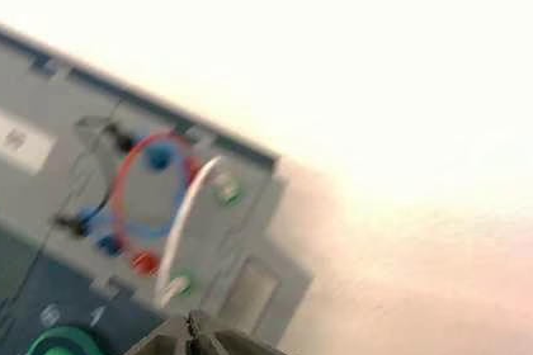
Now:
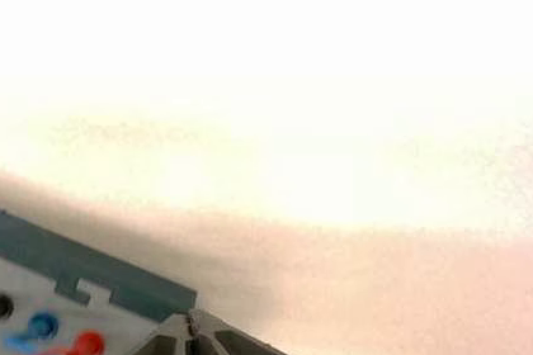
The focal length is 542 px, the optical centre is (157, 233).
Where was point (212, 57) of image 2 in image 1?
out of view
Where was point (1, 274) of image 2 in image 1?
[131, 117]
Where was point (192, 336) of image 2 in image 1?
on the gripper
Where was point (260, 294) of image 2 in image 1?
[326, 190]
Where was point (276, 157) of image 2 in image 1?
[348, 80]
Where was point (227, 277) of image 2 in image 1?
[299, 173]
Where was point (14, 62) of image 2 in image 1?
out of view
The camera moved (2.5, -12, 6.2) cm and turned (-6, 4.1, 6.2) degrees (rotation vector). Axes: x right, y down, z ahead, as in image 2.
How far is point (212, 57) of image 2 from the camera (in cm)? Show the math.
In image 1: out of view, so can't triangulate
Depth ≈ 32.4 cm
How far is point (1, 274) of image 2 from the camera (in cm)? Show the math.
In image 1: (131, 117)
Lens distortion: small
With the camera's turn undone = (131, 117) rotated by (6, -4.1, -6.2) degrees = (75, 61)
Disparity in y = 61 − 274 = -213 px
Pixels from centre = 61 − 233 = -172 px
Depth = (focal length × move down − pixels from centre × move ahead) ÷ disparity = (542 × (-12) − (-172) × 6.2) ÷ (-213) = (-6504 − (-1066.4)) ÷ (-213) = -5437.6 ÷ (-213) = 25.5 cm
